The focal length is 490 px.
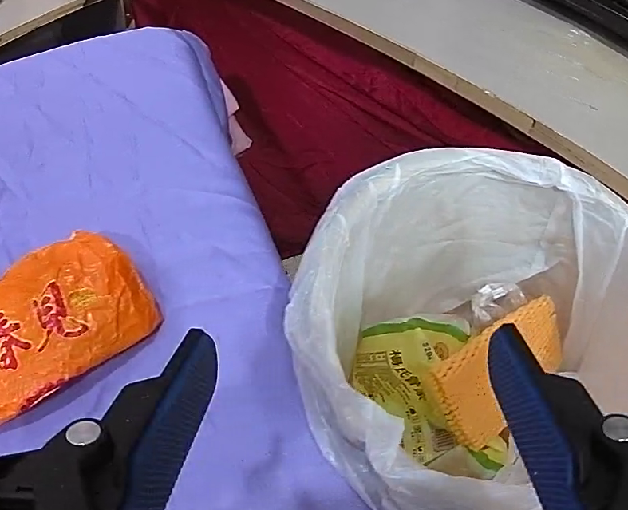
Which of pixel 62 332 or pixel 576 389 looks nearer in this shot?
pixel 576 389

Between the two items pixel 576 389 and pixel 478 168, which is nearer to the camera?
pixel 576 389

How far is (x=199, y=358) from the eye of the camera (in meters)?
0.11

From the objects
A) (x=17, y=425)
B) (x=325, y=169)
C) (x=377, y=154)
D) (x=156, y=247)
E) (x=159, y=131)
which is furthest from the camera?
(x=325, y=169)

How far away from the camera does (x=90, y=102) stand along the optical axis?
0.38 meters

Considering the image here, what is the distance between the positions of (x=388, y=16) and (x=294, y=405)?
0.35 metres

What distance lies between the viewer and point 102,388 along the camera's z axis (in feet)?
0.79

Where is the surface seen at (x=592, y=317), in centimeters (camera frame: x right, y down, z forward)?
(21.5, 5.4, 33.8)

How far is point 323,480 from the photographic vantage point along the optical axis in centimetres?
22.5

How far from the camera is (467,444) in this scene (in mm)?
306

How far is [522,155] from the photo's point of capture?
31.7 cm

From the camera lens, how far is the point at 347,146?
2.092 ft

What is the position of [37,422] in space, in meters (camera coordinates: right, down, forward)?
(-0.149, 0.093, 0.225)

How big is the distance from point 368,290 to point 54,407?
22.3 centimetres

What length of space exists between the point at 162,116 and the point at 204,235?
0.417 ft

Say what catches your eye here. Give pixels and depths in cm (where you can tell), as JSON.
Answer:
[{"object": "green-yellow packet", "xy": [396, 363], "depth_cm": 35.0}, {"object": "white bag", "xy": [508, 174], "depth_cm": 32.1}, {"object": "orange packet", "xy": [45, 331], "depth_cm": 22.5}, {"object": "orange foam net", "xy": [536, 335]}, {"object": "purple table", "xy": [69, 114], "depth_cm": 36.6}, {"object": "pale counter", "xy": [508, 58], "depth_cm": 38.0}]

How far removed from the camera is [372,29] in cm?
39.5

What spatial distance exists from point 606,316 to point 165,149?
356 mm
